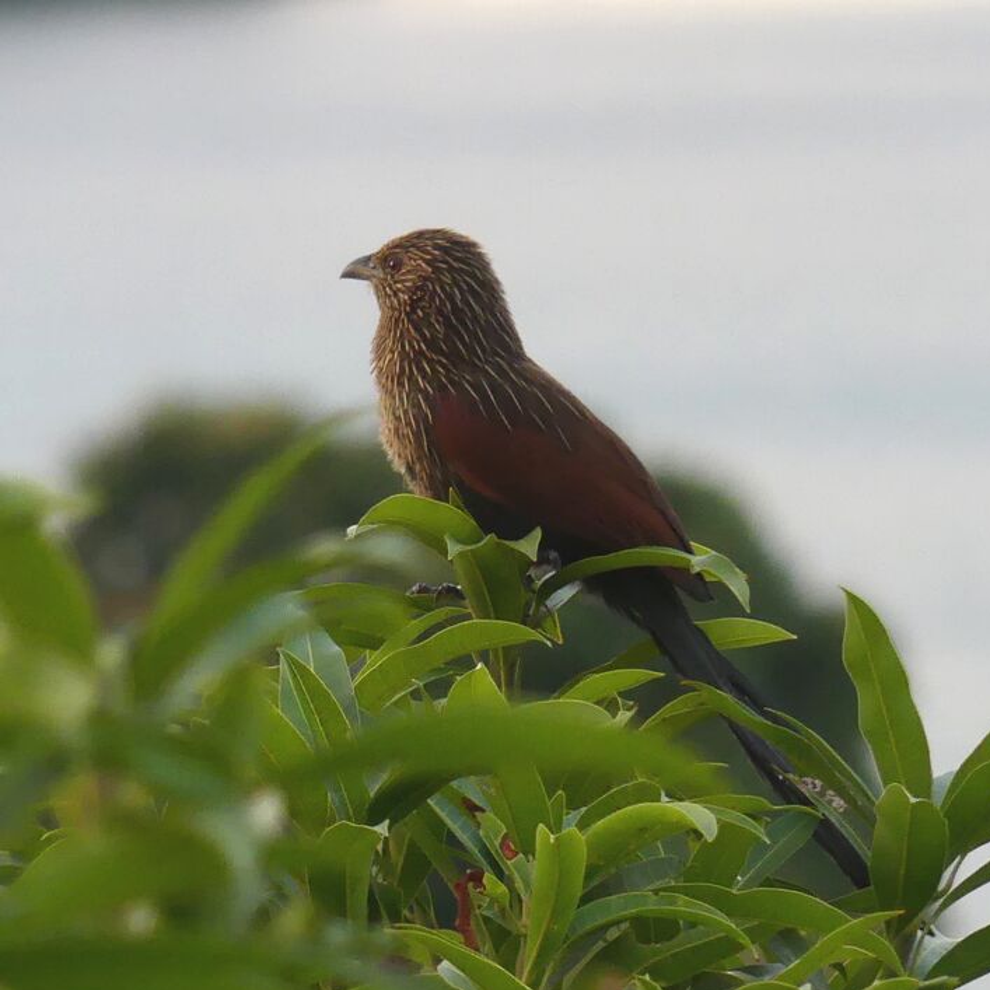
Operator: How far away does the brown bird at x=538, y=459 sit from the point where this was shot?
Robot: 114.1 centimetres.
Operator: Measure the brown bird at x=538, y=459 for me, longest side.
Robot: 36.0 centimetres.
